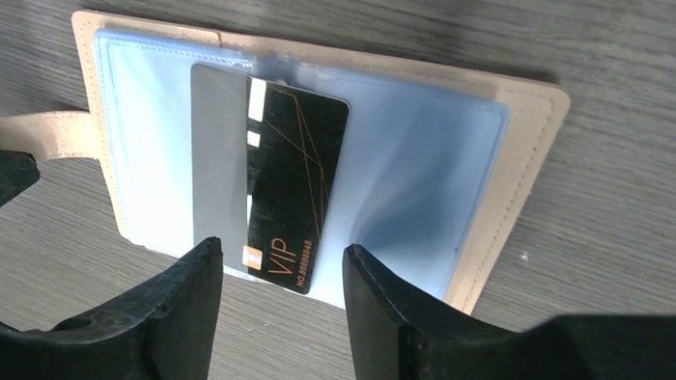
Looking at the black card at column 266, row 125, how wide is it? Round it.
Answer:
0.05 m.
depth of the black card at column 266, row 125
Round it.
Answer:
0.14 m.
